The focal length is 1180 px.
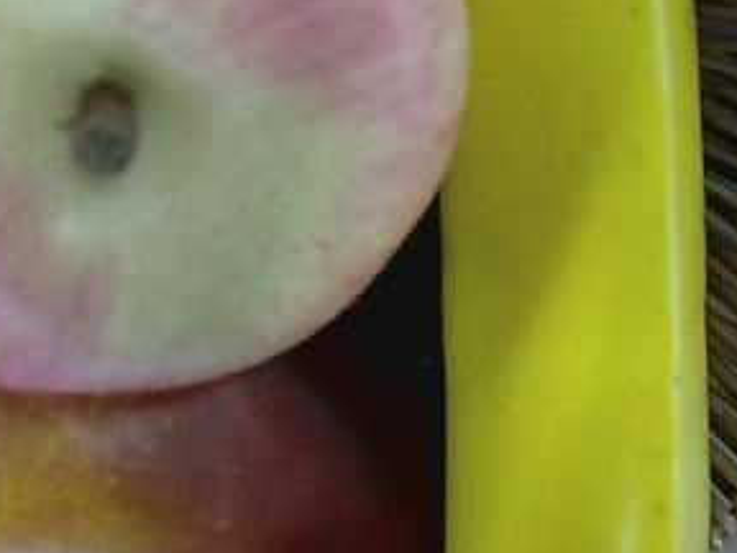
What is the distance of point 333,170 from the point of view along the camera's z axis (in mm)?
129

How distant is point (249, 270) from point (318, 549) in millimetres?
43

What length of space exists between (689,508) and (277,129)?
62 mm

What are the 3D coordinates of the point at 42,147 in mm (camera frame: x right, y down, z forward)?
(-32, -13, 118)

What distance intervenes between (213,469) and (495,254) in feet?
0.15

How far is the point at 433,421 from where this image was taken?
0.17m

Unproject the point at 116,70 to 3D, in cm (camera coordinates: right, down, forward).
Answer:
(-2.4, -2.0, 11.4)

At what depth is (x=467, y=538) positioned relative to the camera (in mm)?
142

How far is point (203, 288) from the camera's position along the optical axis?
130mm

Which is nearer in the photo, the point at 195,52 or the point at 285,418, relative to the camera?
the point at 195,52

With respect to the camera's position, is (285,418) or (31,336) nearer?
(31,336)

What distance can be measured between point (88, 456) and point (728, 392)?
10.9 cm

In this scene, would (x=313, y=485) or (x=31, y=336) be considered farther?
(x=313, y=485)

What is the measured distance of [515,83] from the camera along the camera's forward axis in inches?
5.12

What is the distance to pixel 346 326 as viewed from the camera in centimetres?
16.1

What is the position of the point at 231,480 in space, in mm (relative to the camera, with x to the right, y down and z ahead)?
(-17, 25, 150)

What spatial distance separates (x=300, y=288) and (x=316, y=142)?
0.059ft

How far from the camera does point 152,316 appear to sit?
130 millimetres

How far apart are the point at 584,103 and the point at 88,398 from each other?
0.222ft

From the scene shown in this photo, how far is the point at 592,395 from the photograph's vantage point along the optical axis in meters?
0.13

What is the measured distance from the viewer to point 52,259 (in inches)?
4.90
